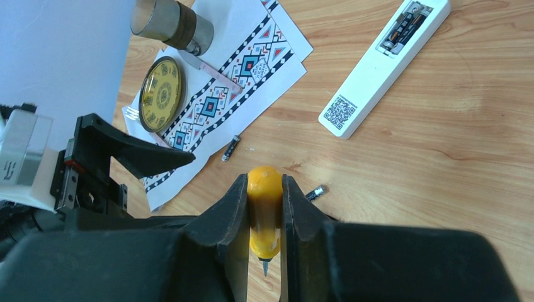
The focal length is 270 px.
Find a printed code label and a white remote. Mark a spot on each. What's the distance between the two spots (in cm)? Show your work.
Printed code label: pixel (338, 113), depth ≈ 27.3 cm
White remote: pixel (419, 16), depth ≈ 23.6 cm
Difference in the image plane ≈ 10.3 cm
Depth difference = 27.3 - 23.6 = 3.7 cm
Total distance = sqrt(difference in the image plane^2 + depth difference^2) = sqrt(10.3^2 + 3.7^2) = 10.9 cm
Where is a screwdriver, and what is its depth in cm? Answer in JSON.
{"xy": [264, 188], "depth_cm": 11.9}
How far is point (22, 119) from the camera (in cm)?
18.2
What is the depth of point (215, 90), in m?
0.44
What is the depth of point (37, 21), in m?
0.60
